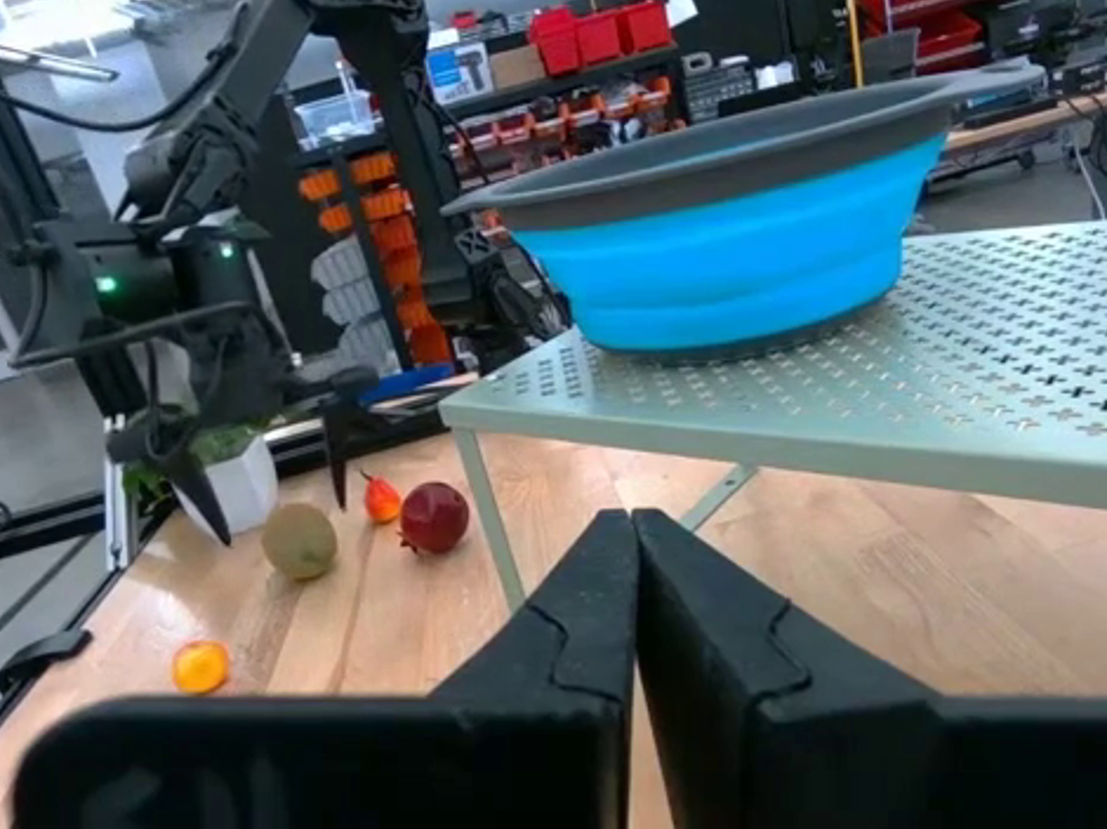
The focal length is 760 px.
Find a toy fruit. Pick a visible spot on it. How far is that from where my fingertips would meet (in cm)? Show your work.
Where the fingertips would meet: at (626, 539), depth ≈ 10.9 cm
Toy fruit: at (436, 512), depth ≈ 52.4 cm
Ahead = object depth − fingertip depth = 52.4 − 10.9 = 41.5 cm
Right of the fingertips ≈ -9.0 cm
Down from the fingertips ≈ 5.2 cm
Total distance = √(ahead² + right² + down²) = √(41.5² + (-9.0)² + 5.2²) = 42.8 cm
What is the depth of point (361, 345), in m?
2.965
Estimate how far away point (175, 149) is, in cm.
49.1
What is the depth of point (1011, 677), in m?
0.313
